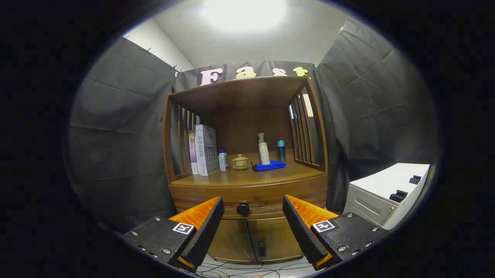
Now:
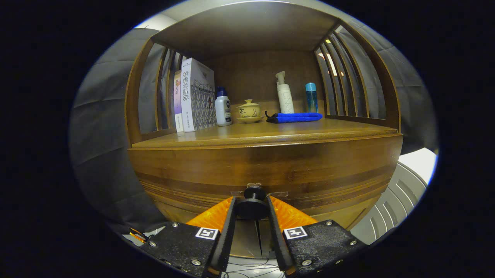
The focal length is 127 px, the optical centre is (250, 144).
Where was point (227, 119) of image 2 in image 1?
[226, 167]
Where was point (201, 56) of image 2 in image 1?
[206, 114]
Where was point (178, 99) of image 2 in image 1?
[193, 152]
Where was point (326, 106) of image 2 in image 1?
[294, 152]
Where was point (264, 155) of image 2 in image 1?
[247, 190]
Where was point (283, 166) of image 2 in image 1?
[255, 194]
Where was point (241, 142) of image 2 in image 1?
[238, 185]
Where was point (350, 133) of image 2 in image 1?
[288, 179]
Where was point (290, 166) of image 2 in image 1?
[258, 194]
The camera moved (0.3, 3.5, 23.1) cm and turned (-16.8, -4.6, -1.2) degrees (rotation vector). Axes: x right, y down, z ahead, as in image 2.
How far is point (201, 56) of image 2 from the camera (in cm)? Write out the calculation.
In image 1: (206, 114)
Lens distortion: too large to triangulate
Depth by eye ≈ 37.9 cm
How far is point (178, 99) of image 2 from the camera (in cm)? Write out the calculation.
In image 1: (193, 152)
Lens distortion: too large to triangulate
Depth by eye ≈ 31.9 cm
